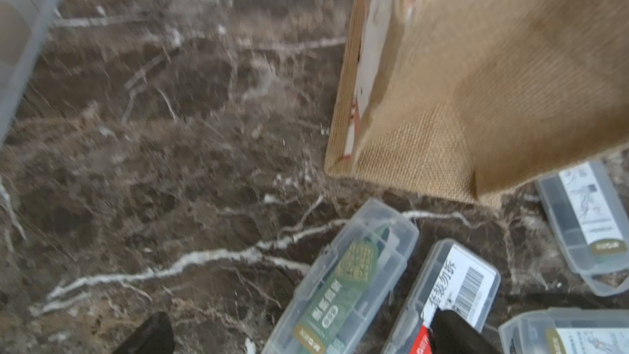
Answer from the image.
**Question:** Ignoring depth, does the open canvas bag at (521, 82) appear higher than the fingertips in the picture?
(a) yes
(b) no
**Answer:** (a) yes

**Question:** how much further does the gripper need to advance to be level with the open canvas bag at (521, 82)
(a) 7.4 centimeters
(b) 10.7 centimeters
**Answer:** (a) 7.4 centimeters

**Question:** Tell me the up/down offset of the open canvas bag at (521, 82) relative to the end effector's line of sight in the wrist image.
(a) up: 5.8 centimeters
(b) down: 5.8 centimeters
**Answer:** (a) up: 5.8 centimeters

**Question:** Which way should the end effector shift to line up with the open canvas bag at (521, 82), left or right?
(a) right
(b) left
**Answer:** (a) right

